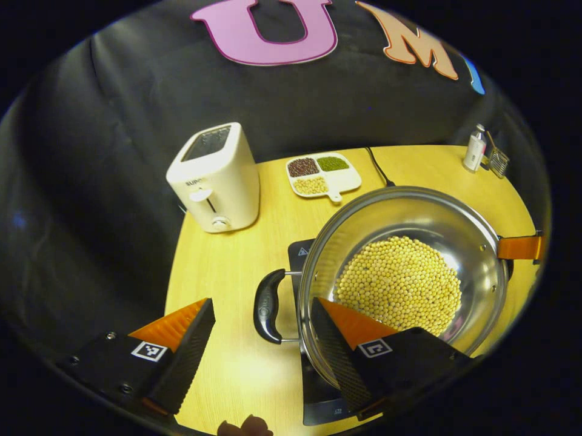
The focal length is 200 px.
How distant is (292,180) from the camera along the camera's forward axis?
1.393 ft

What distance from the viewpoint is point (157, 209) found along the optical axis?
415 millimetres

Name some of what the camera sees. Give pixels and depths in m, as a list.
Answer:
- steel pot [405, 212]: 0.229 m
- white toaster [215, 179]: 0.250 m
- black induction cooktop [299, 249]: 0.270 m

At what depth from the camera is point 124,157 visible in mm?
299

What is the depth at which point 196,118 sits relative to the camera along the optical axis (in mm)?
354

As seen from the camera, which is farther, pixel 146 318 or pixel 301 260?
pixel 146 318

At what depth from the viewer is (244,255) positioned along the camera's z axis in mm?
315

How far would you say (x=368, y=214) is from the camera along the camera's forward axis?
224mm

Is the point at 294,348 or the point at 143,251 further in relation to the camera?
the point at 143,251

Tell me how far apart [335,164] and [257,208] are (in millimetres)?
234

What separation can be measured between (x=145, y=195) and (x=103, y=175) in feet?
0.434

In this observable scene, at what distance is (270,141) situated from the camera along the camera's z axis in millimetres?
450

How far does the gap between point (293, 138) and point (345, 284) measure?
401mm

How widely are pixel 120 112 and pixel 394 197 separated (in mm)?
561

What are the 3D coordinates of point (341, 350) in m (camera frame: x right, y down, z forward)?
(0.030, 0.078, 0.077)

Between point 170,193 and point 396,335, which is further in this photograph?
point 170,193

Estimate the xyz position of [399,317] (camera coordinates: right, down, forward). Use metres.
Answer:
(0.134, 0.129, 0.174)

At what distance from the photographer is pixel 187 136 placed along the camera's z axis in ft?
1.236
